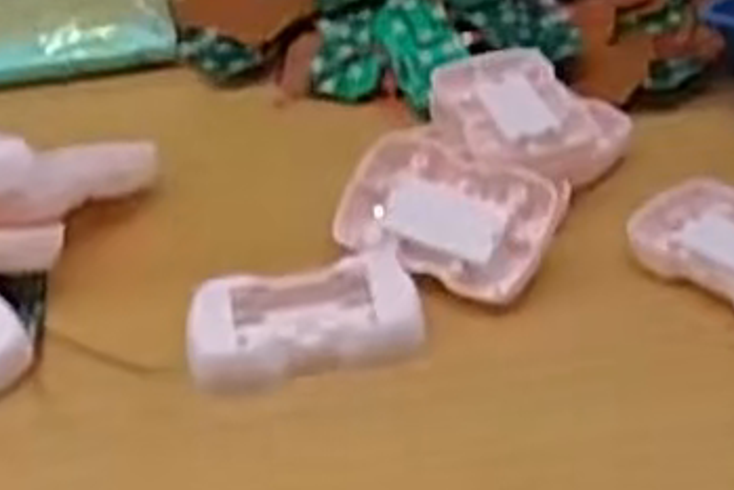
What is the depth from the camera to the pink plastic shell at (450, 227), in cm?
58.6
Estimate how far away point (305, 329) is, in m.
0.537
